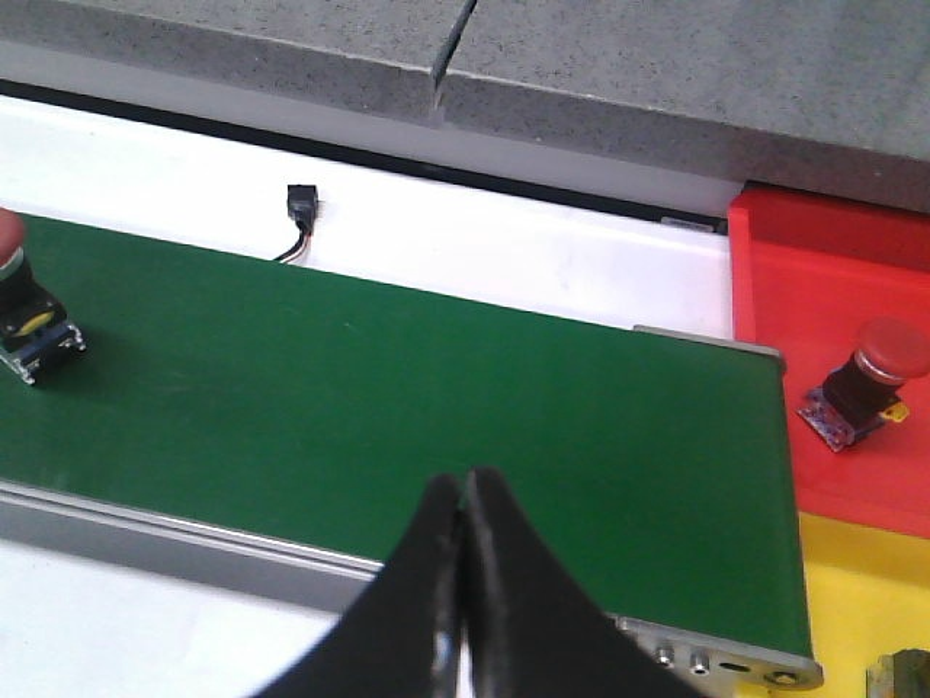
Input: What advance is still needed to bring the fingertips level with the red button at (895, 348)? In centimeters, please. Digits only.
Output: 24.4
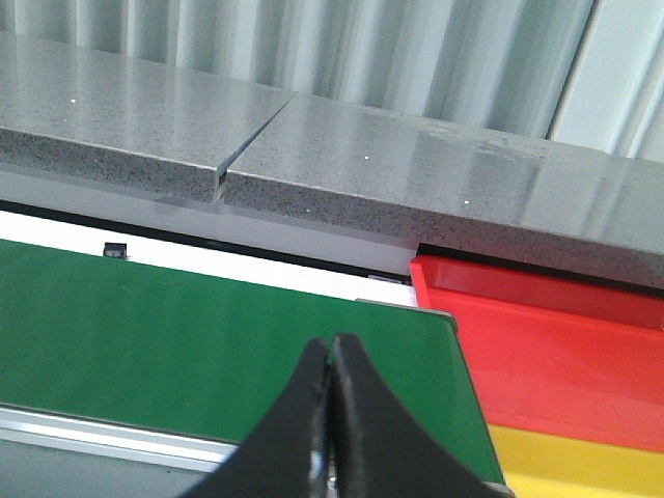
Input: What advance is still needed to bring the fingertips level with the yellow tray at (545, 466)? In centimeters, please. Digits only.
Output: 17.2
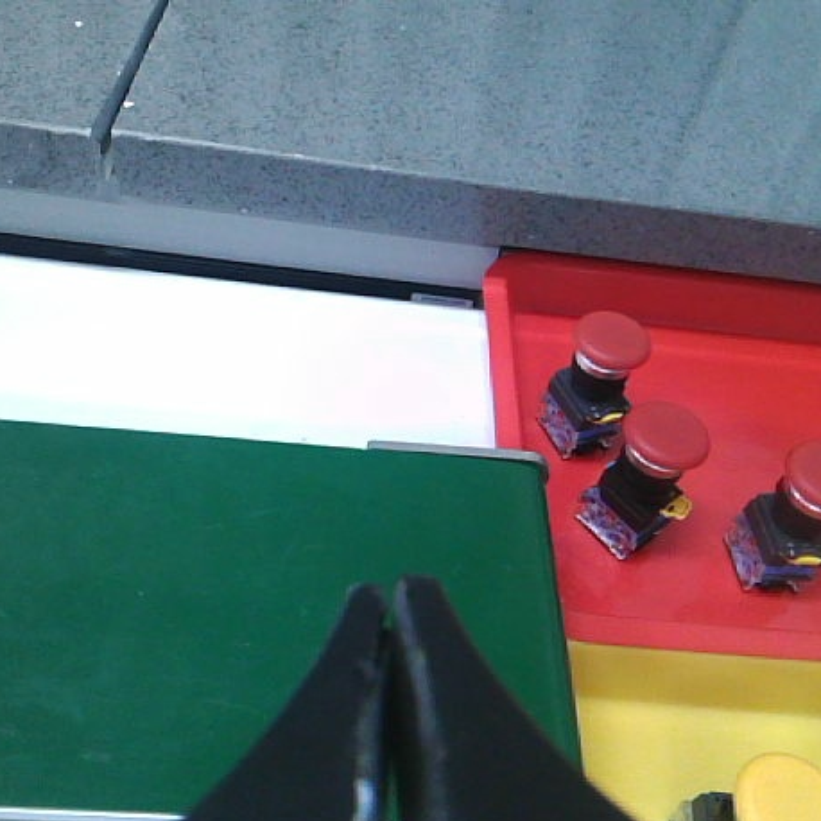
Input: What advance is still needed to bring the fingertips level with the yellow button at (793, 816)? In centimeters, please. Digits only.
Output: 12.2
